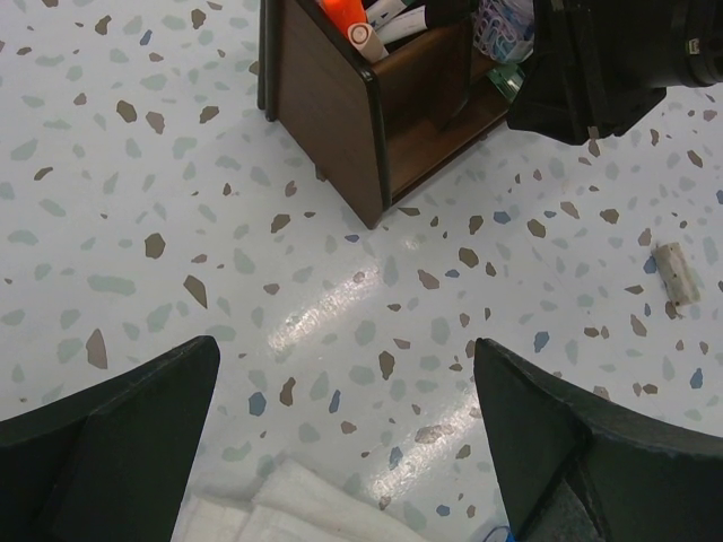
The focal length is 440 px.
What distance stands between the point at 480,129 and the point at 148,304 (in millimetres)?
278

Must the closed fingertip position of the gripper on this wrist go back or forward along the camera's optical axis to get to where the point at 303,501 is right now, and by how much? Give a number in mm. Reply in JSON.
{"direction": "forward", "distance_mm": 124}

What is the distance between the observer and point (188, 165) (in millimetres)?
336

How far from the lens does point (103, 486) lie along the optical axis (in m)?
0.082

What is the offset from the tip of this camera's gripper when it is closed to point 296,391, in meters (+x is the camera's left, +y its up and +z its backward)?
(0.043, -0.058, -0.161)

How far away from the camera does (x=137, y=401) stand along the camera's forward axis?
0.309 feet

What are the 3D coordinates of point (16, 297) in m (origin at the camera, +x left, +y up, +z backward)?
(0.235, -0.015, -0.291)

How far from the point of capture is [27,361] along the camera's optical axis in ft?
0.926

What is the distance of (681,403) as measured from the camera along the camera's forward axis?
362 millimetres

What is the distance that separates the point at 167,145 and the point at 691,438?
14.19 inches

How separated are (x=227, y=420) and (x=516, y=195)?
0.294 m

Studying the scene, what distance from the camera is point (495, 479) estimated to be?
31.9cm

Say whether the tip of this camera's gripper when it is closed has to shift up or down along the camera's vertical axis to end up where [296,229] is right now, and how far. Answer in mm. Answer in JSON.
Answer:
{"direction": "up", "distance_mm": 59}

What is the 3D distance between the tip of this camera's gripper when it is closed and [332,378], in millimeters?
176

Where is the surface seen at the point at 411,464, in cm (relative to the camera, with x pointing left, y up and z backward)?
(-3.0, -13.5, -31.1)

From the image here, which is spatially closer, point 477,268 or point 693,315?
point 477,268

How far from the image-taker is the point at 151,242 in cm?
31.6

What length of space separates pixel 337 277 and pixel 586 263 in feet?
0.715

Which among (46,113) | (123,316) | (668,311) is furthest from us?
(668,311)

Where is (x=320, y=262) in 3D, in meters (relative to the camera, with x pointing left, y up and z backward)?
(0.037, 0.009, -0.336)

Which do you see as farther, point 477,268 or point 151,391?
point 477,268

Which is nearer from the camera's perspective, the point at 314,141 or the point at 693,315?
the point at 314,141

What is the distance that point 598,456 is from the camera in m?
0.072

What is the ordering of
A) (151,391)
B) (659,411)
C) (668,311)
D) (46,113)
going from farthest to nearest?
(668,311)
(659,411)
(46,113)
(151,391)

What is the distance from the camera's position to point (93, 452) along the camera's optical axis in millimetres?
79

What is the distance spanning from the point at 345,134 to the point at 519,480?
22.6 centimetres

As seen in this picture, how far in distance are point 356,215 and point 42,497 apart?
0.298m
